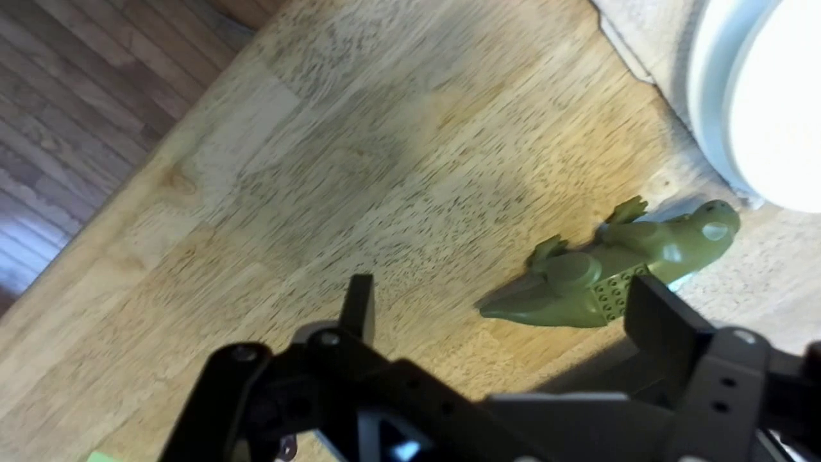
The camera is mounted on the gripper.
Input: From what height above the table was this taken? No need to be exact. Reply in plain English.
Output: The camera is 27cm above the table.
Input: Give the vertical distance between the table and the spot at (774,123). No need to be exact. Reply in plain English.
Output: Relative to the table, the height of the spot at (774,123) is 5cm.
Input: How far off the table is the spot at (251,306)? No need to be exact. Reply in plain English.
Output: The spot at (251,306) is 0cm above the table.
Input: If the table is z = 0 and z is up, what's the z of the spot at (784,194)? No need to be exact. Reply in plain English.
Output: The spot at (784,194) is 5cm above the table.
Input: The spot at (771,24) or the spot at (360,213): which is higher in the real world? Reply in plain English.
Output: The one that's higher is the spot at (771,24).
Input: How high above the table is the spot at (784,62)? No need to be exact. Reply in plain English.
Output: Measured up from the table, the spot at (784,62) is at 3cm.
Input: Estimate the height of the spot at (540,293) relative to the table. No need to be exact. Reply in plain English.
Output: The spot at (540,293) is 2cm above the table.
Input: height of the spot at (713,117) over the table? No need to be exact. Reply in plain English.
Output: Measured up from the table, the spot at (713,117) is at 3cm.
